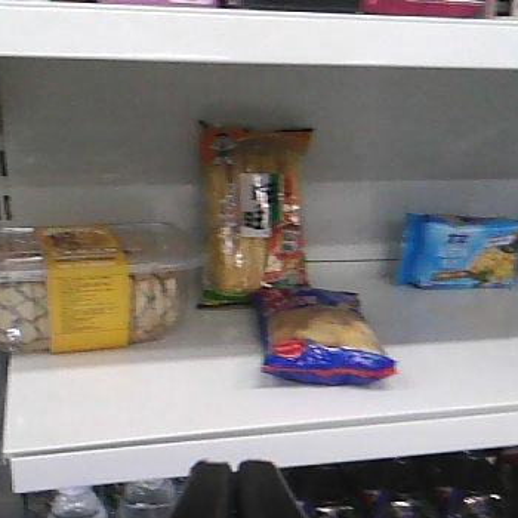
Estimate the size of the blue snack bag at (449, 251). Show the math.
True size ≈ 13.6 cm
Edges: (404, 250), (516, 254)
Size in pixels = √((516 - 404)² + (254 - 250)²) = 112 px
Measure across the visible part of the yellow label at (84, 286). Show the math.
True size ≈ 7.1 cm
Edges: (48, 291), (129, 281)
Size in pixels = √((129 - 48)² + (291 - 281)²) = 82 px
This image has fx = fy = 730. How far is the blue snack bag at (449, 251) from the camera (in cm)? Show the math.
Distance from the camera = focal length × true size / size in pixels = 730 × 13.6 / 112 = 88.6 cm
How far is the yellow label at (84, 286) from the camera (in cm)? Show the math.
Distance from the camera = focal length × true size / size in pixels = 730 × 7.1 / 82 = 63.2 cm
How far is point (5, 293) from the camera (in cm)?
64.7
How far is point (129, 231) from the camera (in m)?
0.760
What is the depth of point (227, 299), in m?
0.816
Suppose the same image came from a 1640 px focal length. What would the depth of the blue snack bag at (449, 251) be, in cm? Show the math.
Distance from the camera = focal length × true size / size in pixels = 1640 × 13.6 / 112 = 199.1 cm
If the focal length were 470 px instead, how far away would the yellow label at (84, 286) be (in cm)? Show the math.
Distance from the camera = focal length × true size / size in pixels = 470 × 7.1 / 82 = 40.7 cm
